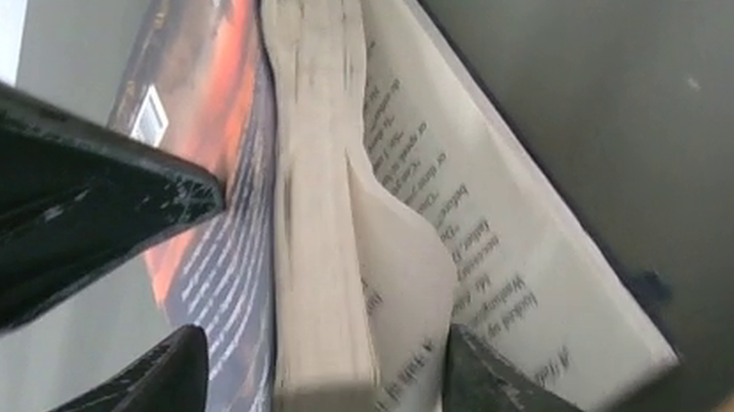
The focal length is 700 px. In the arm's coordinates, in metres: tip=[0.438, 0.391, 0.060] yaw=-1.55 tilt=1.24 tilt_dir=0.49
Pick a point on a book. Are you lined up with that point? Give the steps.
Book: pixel (393, 213)
Going straight down, the gripper lands at: (322, 338)
Error right in the picture ≈ 0.011 m
Error up in the picture ≈ 0.027 m
Picture right, in the arm's axes = (cos(yaw), sin(yaw)) = (cos(-1.55), sin(-1.55)) = (0.021, -1.000)
Picture up, in the arm's axes = (-sin(yaw), cos(yaw)) = (1.000, 0.021)
Move = error right × picture right + error up × picture up = 0.011 × (0.021, -1.000) + 0.027 × (1.000, 0.021) = (0.027, -0.010) m
New position = tip + move = (0.438, 0.391) + (0.027, -0.010) = (0.465, 0.381) m
Length of the move = √(0.027² + (-0.010)²) = 0.029 m
Lined up (within 0.02 m)? 0.029 ≥ 0.02, so no
